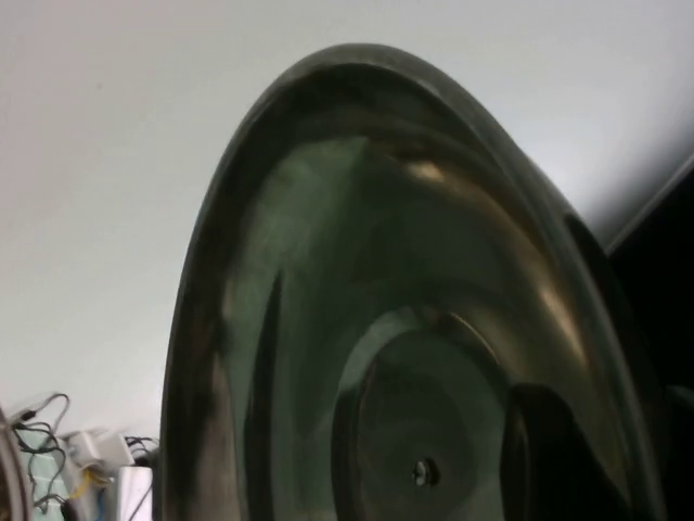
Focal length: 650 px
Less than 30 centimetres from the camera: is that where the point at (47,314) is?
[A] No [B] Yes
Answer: A
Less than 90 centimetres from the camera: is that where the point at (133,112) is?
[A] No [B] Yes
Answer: B
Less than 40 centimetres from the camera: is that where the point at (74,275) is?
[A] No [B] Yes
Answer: A
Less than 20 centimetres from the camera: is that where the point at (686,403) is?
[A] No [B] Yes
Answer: B
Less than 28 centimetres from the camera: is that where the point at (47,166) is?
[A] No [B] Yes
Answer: A
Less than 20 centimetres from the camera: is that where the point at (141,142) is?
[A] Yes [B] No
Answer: B
